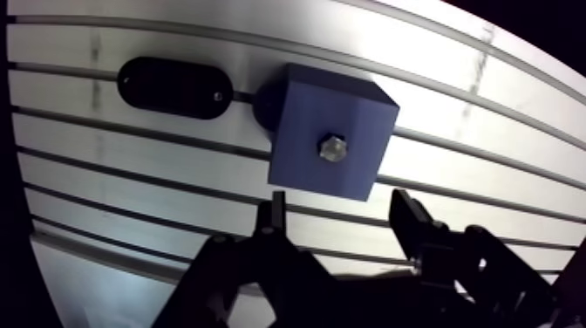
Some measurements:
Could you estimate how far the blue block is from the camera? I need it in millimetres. 208
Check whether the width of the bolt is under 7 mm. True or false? False.
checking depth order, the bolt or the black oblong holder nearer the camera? bolt
